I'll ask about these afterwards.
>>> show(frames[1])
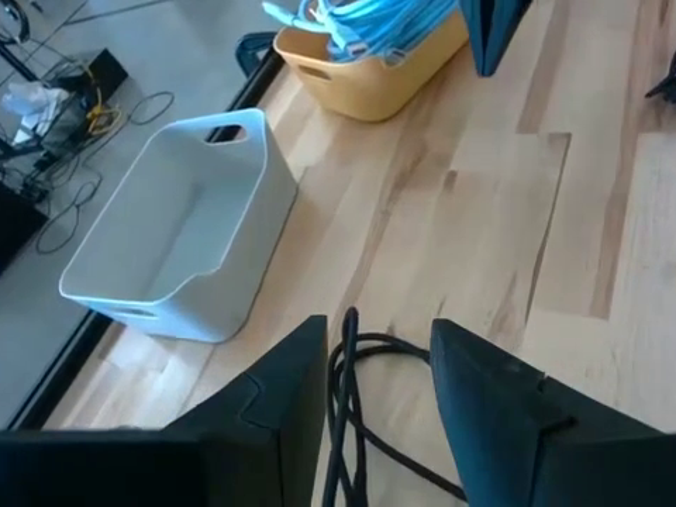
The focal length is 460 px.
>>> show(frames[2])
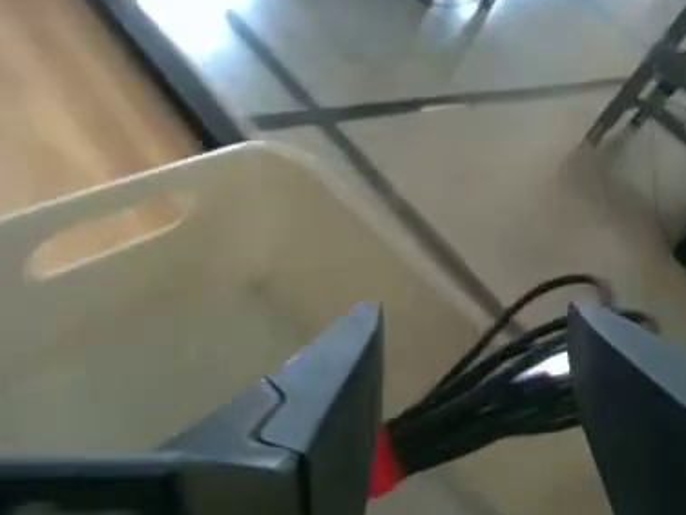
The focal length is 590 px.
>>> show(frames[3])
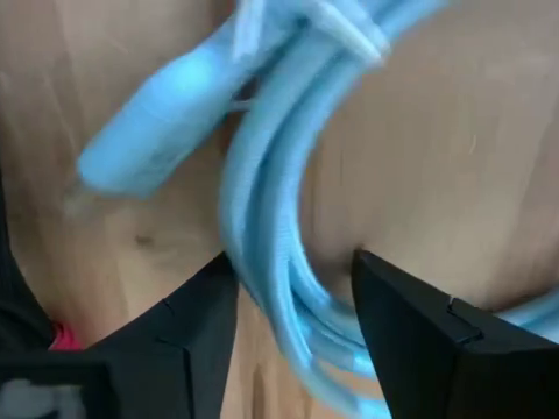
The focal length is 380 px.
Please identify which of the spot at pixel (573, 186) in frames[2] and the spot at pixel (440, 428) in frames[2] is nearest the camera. The spot at pixel (440, 428) in frames[2].
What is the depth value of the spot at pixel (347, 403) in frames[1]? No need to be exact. 29 cm.
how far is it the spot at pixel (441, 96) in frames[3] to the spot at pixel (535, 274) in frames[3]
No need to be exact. 6 cm.
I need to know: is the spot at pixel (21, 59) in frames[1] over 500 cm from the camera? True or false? False.
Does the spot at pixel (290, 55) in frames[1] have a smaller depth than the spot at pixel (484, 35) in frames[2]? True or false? True.
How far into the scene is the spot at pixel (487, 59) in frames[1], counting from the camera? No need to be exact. 32 cm.
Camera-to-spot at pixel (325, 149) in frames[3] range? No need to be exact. 9 cm.
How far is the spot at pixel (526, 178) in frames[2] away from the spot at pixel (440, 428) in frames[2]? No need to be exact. 208 cm.
